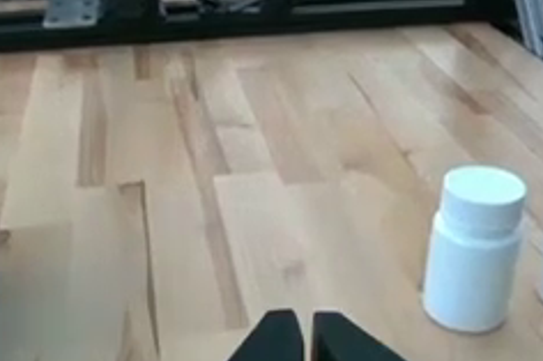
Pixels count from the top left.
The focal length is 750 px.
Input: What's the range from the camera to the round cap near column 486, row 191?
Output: 12.8 in.
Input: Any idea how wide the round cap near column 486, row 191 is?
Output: 1.3 in.
